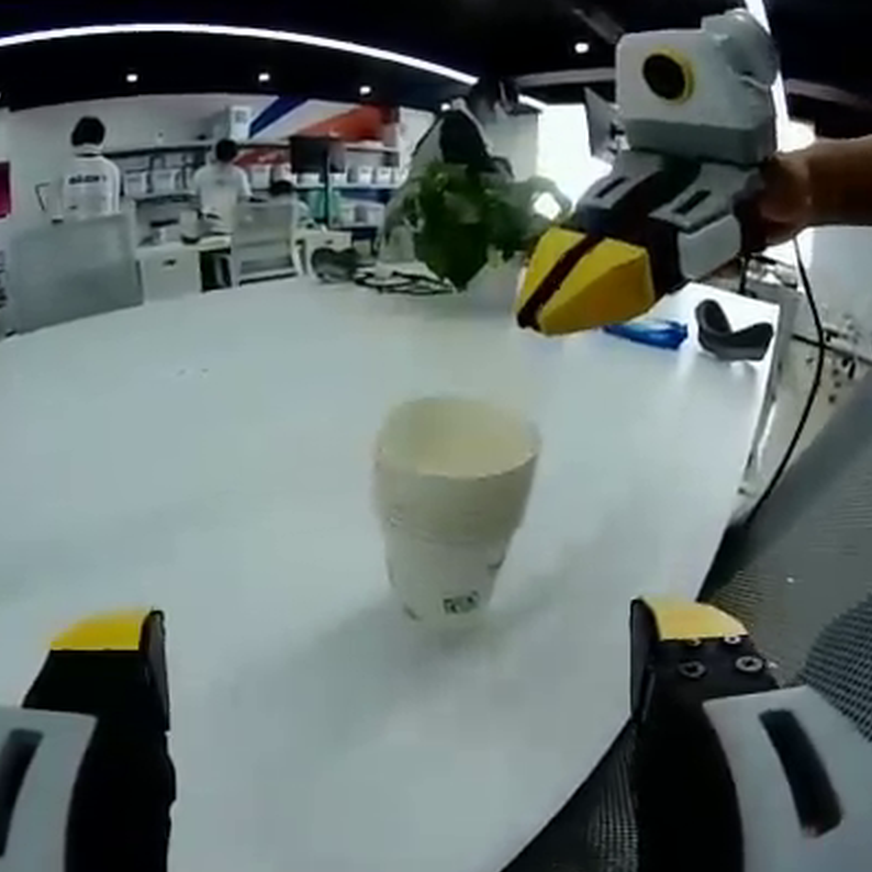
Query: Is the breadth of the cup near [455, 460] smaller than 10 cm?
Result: Yes
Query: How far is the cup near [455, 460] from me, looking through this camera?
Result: 19.6 cm
